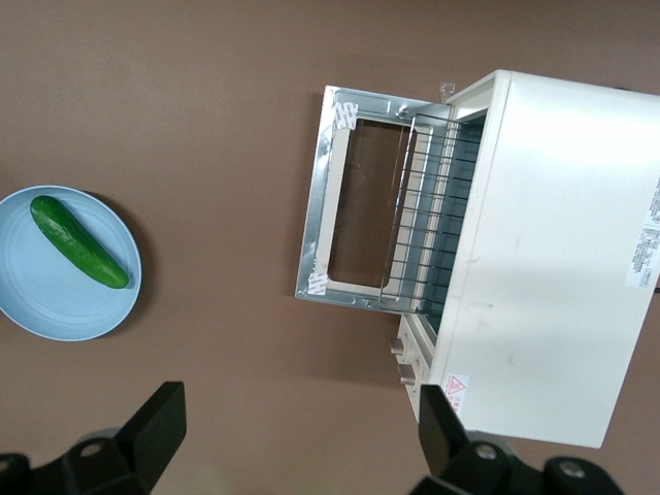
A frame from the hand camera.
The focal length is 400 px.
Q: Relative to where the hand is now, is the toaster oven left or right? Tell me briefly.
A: Going by the photo, right.
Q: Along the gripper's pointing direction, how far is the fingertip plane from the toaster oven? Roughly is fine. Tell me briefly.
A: 22 cm from the fingertips.
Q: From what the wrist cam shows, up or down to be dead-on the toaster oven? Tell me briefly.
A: Should be up.
